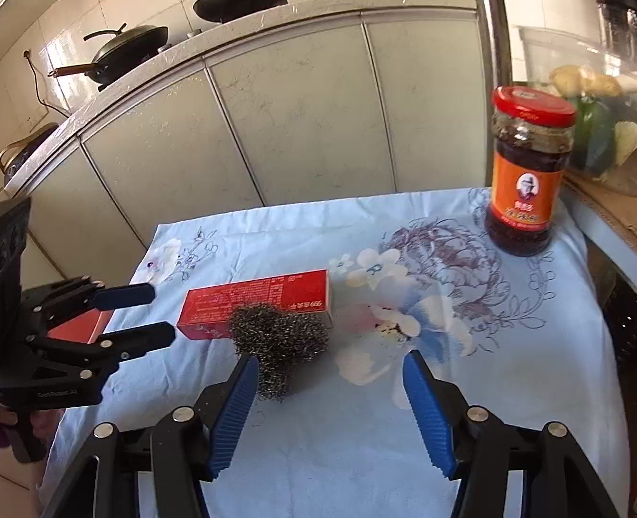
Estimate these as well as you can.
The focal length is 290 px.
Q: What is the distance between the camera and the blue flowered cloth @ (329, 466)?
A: 14.5 centimeters
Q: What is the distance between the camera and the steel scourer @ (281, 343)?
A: 18.2 centimeters
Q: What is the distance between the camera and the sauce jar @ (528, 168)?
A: 16.0 centimeters
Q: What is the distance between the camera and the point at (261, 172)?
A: 75.9 centimeters
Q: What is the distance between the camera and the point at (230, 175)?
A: 74.3 centimeters
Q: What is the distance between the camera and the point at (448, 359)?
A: 17.6 centimeters
